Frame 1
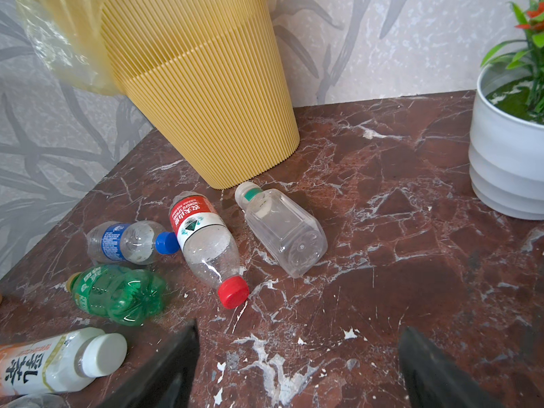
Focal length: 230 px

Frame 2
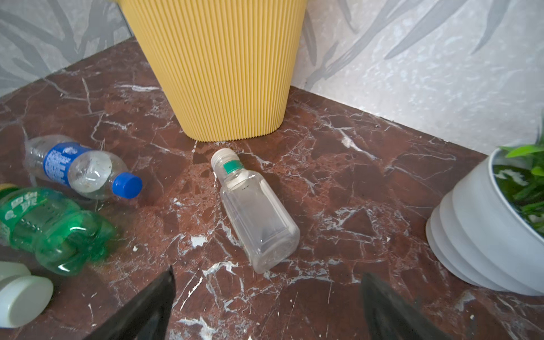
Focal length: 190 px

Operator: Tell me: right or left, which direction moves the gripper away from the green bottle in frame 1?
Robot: right
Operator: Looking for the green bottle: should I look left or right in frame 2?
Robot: left
